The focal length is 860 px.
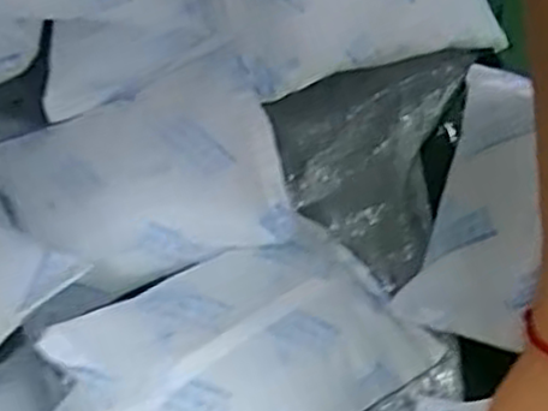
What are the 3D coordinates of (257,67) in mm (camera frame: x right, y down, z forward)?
(-8, -73, 465)

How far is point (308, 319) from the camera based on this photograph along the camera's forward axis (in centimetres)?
41.1

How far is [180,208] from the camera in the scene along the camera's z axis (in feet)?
1.380

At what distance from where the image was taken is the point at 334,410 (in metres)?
0.412

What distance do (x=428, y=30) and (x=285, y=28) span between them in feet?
0.264

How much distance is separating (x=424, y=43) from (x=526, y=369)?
0.210m

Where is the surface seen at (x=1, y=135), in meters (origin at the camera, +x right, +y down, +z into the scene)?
(-0.153, -0.040, 0.513)

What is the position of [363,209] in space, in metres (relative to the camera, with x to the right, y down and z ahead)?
(0.050, 0.002, 0.476)

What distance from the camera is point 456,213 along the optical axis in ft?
1.473

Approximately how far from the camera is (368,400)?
1.400 feet

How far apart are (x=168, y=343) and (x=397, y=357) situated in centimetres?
12.0

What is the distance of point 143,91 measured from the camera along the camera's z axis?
472mm

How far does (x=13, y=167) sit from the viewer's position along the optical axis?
0.486m

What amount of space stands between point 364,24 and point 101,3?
13.5 centimetres

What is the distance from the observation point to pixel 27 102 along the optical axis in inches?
20.97

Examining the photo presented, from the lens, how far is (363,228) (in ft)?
1.542
